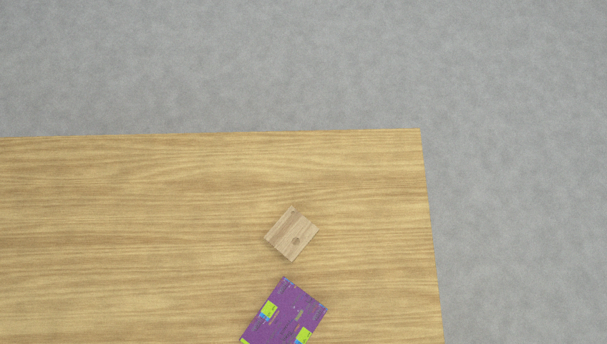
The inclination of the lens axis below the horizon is 74°.
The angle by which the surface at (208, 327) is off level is 0°.
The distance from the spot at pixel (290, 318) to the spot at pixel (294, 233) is 189 millimetres.
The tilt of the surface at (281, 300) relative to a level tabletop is 0°.
